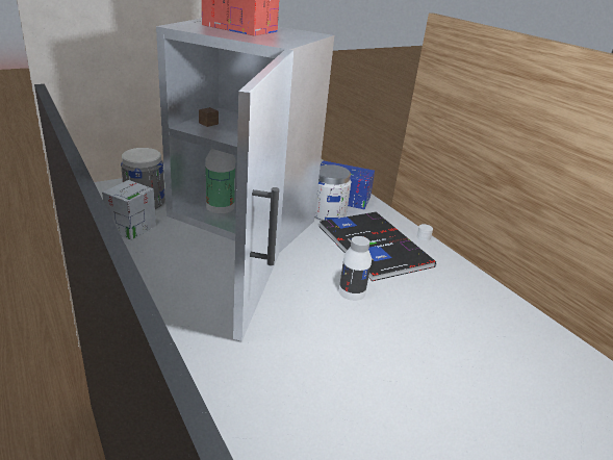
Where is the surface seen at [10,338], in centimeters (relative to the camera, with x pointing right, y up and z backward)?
(-101.8, -37.5, -173.1)

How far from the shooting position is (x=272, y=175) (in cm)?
80.0

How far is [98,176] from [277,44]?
857mm

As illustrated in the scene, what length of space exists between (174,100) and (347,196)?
0.40 m

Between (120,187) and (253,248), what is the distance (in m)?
0.40

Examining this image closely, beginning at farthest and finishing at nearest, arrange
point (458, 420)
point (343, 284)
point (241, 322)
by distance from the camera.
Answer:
1. point (343, 284)
2. point (241, 322)
3. point (458, 420)

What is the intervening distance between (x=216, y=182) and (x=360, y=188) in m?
0.33

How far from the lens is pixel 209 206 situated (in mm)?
1085

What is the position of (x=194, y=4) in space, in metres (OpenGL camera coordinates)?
(-0.302, 0.606, -1.392)

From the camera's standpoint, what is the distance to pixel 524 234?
1358mm

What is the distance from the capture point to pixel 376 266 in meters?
0.97

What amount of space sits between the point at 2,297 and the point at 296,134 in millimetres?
1570

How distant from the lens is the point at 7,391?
1539mm

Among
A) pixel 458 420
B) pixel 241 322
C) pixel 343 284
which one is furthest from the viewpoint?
pixel 343 284

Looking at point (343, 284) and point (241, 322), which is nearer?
point (241, 322)

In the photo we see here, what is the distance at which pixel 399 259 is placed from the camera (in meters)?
1.00

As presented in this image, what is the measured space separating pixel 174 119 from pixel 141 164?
4.99 inches

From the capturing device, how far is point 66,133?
828 mm

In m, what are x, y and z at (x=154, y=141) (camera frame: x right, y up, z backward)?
(-0.447, 0.262, -1.514)

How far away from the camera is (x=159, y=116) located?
4.877 ft

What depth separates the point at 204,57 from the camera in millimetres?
1022

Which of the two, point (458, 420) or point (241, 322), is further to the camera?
point (241, 322)
